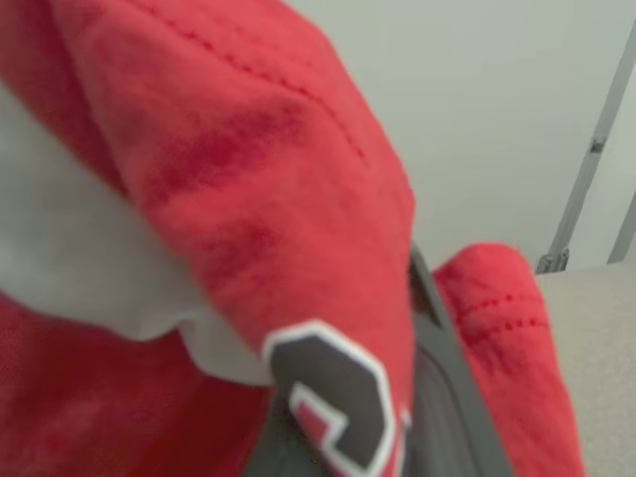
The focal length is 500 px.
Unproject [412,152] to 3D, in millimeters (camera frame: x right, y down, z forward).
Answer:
(145, -131, 749)

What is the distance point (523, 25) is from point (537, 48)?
61mm

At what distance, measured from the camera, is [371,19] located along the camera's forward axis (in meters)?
0.629

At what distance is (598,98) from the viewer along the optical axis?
0.940 meters

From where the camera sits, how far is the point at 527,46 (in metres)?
0.779

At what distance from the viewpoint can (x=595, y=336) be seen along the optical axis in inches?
17.80

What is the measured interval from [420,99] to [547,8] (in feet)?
0.946

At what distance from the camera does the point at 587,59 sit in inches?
34.31

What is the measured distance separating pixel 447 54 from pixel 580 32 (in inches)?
12.63

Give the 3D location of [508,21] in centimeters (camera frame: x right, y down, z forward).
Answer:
(29.6, -33.8, 73.7)

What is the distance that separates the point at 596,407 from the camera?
0.350 m

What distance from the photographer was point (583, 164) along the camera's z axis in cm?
101.9

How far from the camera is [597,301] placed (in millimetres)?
527

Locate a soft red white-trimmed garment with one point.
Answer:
(142, 220)

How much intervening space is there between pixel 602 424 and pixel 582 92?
0.774 m
